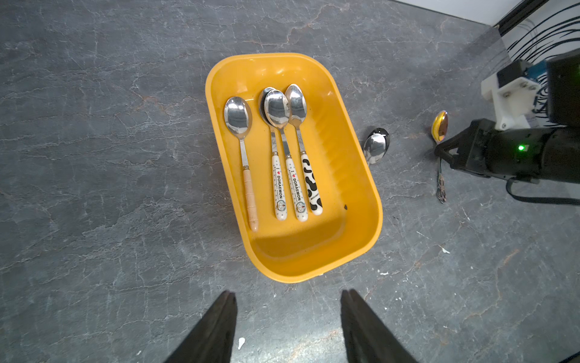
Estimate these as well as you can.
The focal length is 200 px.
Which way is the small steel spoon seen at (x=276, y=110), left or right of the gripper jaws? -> Left
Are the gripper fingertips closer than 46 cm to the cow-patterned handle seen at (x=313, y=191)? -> Yes
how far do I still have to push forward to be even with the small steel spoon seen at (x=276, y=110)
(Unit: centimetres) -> 23.2 cm
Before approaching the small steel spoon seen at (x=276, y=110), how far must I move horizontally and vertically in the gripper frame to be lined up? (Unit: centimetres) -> Left: 1.6 cm and up: 4.6 cm
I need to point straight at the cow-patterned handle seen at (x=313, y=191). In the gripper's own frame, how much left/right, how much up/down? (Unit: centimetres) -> Right: 3.4 cm and down: 4.6 cm
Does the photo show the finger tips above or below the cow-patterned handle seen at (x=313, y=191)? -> Below
